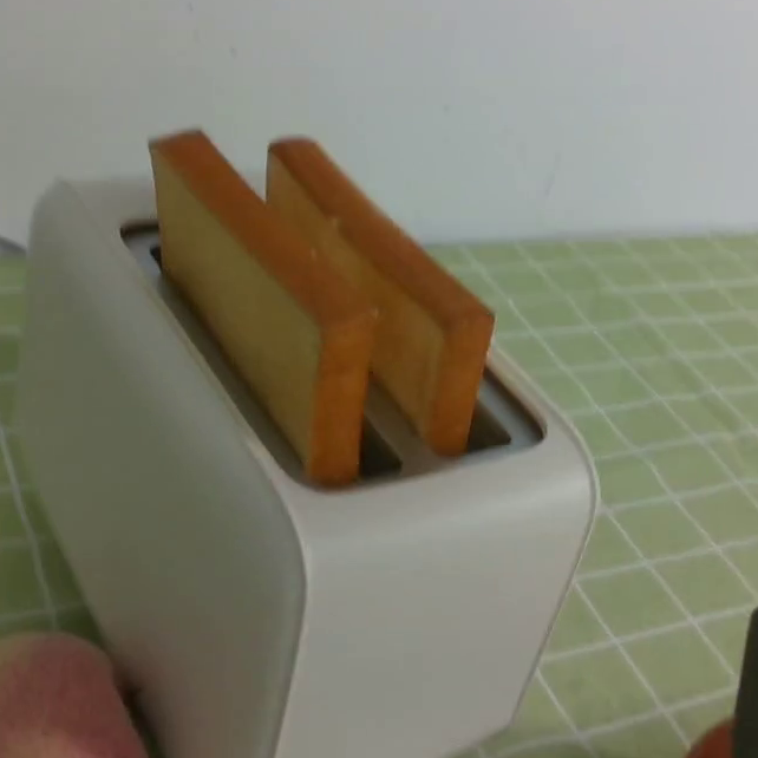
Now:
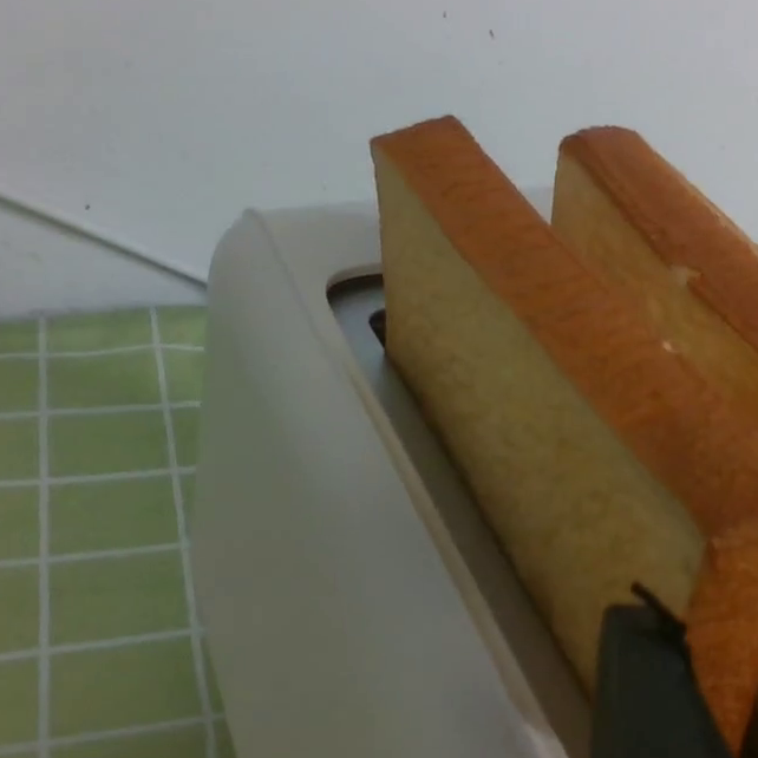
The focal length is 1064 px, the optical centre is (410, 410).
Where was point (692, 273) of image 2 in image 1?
[339, 220]
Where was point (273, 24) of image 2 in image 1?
[58, 29]
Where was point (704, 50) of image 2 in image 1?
[396, 62]
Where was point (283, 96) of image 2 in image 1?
[67, 85]
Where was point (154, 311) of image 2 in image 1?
out of view
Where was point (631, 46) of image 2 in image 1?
[341, 57]
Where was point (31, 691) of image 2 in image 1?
out of view
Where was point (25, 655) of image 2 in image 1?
out of view
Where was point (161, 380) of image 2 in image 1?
out of view
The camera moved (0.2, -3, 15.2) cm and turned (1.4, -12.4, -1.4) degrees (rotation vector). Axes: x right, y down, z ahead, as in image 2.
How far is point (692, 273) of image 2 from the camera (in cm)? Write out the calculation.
Match in image 1: (339, 220)
Lens distortion: small
With the camera's turn undone = (339, 220) rotated by (-1.4, 12.4, 1.4) degrees = (575, 246)
Disparity in x = 575 - 692 = -117 px
Pixels from centre = 575 - 410 = 165 px
Depth = (focal length × move right - pixels from centre × move ahead) / disparity = (1064 × 0.2 - 165 × 15.2) / (-117) = (212.8 - 2508) / (-117) = -2295.2 / (-117) = 19.6 cm
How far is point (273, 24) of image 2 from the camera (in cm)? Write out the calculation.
Match in image 1: (58, 29)
Lens distortion: small
With the camera's turn undone = (58, 29) rotated by (-1.4, 12.4, 1.4) degrees = (310, 69)
Disparity in y = 69 - 24 = 45 px
Pixels from centre = 69 - 410 = -341 px
Depth = (focal length × move down - pixels from centre × move ahead) / disparity = (1064 × (-3) - (-341) × 15.2) / 45 = (-3192 - (-5183.2)) / 45 = 1991.2 / 45 = 44.2 cm
